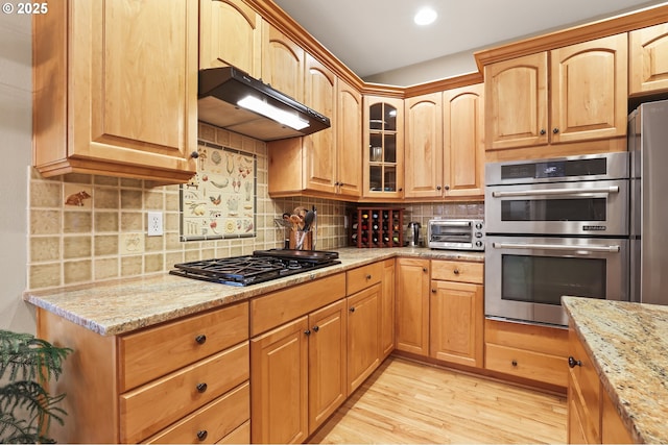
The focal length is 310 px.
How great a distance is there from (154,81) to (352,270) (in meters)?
1.40

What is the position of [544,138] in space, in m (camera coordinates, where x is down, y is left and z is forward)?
(-0.58, -1.44, 2.15)

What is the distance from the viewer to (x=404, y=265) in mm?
2580

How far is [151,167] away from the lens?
4.07 ft

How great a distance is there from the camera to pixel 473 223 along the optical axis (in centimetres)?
251

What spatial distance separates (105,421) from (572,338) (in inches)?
57.8

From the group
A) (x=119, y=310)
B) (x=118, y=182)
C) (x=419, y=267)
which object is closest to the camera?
(x=119, y=310)

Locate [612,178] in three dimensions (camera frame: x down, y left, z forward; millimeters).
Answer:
(-269, -1709, 1928)

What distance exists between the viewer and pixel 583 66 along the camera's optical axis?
2.05 metres

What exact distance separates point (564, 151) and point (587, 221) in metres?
0.49

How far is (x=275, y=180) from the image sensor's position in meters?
2.22

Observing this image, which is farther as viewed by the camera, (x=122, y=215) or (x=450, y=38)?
(x=450, y=38)

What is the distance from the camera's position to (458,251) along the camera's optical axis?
2.59 meters

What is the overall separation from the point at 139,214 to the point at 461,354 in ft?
7.76

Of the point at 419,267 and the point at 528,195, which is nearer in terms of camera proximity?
the point at 528,195

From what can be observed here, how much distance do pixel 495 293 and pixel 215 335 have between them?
1960mm

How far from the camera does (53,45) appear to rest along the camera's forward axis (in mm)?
1104

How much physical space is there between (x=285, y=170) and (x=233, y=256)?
690 mm

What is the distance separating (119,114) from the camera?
3.73 ft

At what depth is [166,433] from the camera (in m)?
0.95

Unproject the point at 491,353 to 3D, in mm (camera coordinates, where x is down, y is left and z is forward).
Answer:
(965, -1153, 2303)

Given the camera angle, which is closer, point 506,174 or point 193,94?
point 193,94

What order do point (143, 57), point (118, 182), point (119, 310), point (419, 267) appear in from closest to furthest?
point (119, 310)
point (143, 57)
point (118, 182)
point (419, 267)
